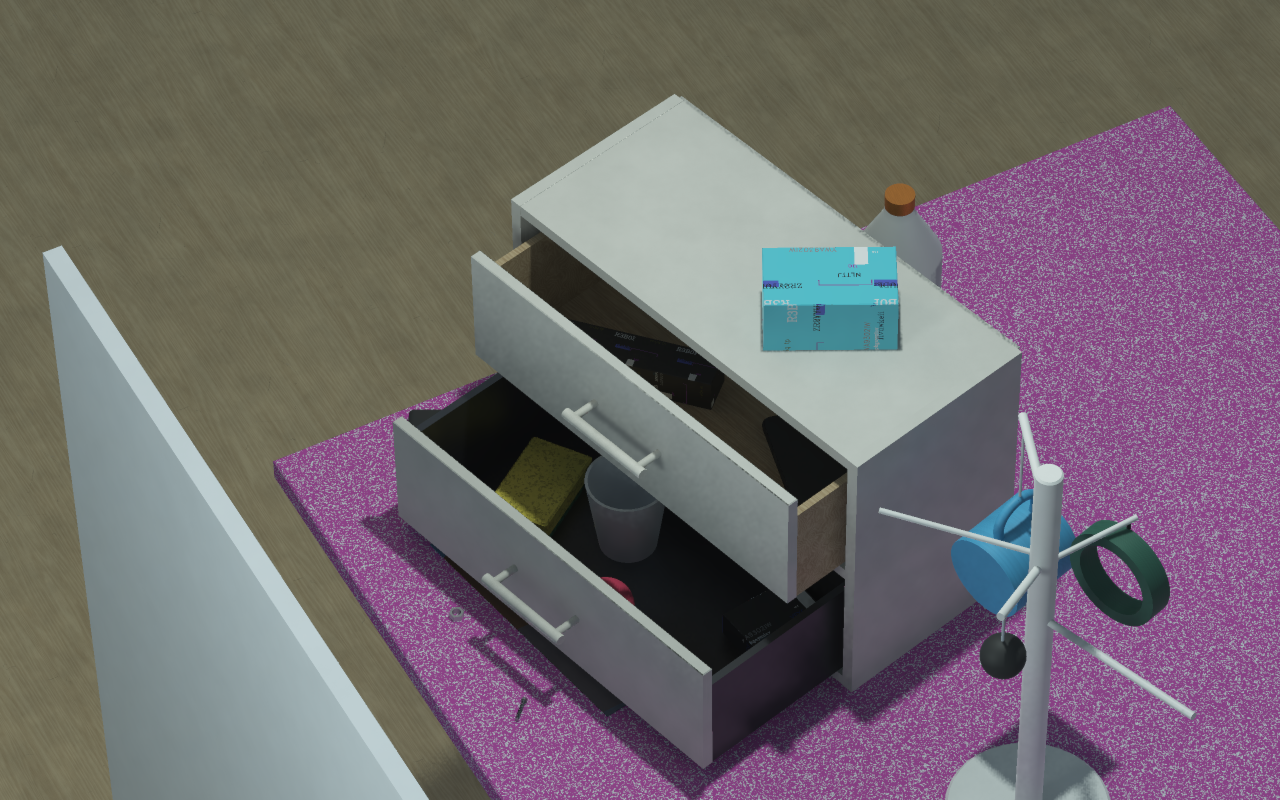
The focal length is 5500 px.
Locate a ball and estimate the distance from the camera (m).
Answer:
(1003, 656), 4.952 m

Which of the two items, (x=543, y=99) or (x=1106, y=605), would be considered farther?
(x=543, y=99)

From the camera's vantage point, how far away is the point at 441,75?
23.924ft

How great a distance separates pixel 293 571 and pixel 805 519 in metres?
1.644

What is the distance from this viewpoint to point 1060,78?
7275mm

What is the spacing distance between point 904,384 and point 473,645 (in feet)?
1.740

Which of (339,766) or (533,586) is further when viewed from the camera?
(533,586)

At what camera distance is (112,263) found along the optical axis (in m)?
7.059

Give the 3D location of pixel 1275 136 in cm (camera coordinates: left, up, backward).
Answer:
(-83.1, 34.5, -719.5)

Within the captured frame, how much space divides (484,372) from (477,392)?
1450 millimetres

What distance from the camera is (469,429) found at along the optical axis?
5.496 meters

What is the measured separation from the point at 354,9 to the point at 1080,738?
2370 millimetres

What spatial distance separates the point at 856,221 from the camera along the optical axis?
7096mm

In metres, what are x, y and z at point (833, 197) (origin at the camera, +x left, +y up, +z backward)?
(-0.251, 0.262, -7.127)

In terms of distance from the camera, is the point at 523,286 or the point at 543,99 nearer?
the point at 523,286

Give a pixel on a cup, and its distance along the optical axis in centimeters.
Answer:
[622, 513], 539.2 centimeters

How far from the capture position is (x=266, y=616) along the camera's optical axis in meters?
4.969

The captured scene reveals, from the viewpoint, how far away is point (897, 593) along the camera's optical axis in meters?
5.320

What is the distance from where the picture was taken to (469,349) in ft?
22.796
